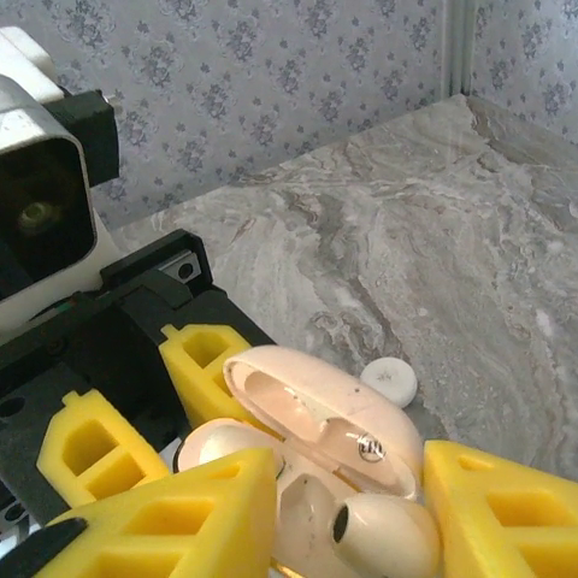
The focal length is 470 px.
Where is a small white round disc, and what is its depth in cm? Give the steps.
Position in the image: (391, 376)
Opposite edges: (370, 362), (415, 393)
Size in pixels = √((415 - 370)² + (393 - 362)²) = 55 px
True size ≈ 4.7 cm
Depth = focal length × true size / size in pixels = 470 × 4.7 / 55 = 40.2 cm
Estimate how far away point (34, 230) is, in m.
0.102
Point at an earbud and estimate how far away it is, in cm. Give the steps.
Position in the image: (383, 535)
Opposite edges: (331, 535), (437, 535)
Size in pixels = 437 - 331 = 106 px
True size ≈ 1.8 cm
Depth = focal length × true size / size in pixels = 470 × 1.8 / 106 = 8.0 cm
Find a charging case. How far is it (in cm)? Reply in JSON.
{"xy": [348, 442], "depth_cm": 10.6}
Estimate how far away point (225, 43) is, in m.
0.619
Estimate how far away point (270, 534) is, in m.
0.091
